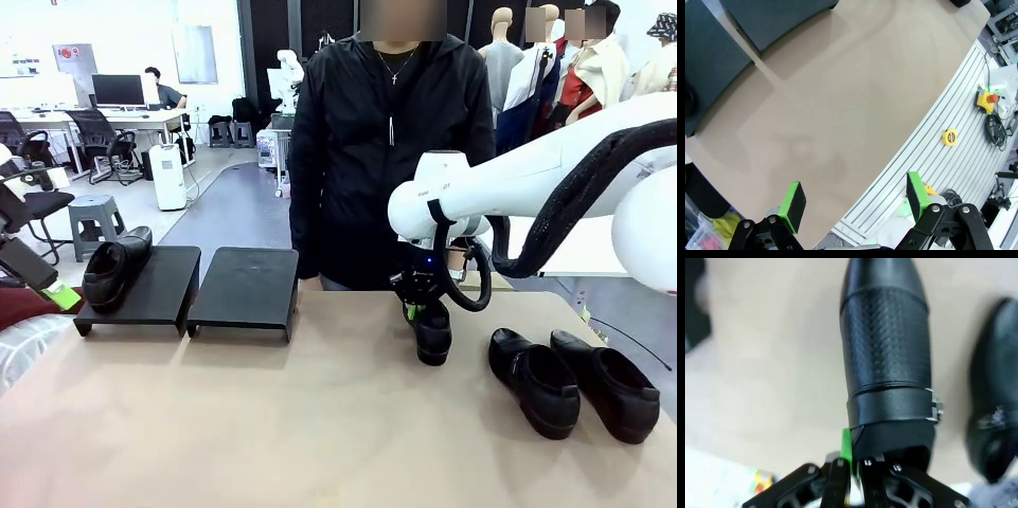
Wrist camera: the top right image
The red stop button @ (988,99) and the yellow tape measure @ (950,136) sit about 251 millimeters from each other.
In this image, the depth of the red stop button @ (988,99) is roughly 640 millimeters.
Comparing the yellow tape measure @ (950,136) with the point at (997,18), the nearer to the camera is the yellow tape measure @ (950,136).
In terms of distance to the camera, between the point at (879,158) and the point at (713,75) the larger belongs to the point at (879,158).
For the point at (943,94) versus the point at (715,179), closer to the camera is the point at (715,179).
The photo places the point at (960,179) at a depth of 667 millimeters.
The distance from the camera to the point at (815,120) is 410 millimeters.
